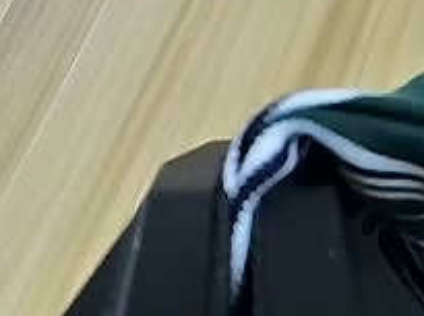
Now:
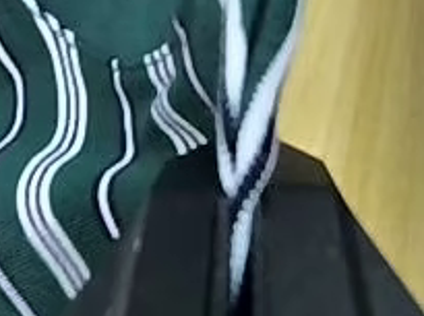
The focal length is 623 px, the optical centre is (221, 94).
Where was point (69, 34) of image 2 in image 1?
out of view
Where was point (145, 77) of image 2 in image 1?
out of view
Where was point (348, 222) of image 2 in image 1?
on the gripper
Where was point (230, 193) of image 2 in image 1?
on the gripper
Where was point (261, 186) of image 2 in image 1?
on the gripper
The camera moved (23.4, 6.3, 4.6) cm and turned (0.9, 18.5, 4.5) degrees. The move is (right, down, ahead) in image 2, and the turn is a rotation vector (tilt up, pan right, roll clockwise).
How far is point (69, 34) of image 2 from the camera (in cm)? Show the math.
In image 1: out of view, so can't triangulate
Depth by eye ~ 14.8 cm
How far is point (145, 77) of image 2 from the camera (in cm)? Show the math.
In image 1: out of view, so can't triangulate
Depth by eye ~ 13.8 cm
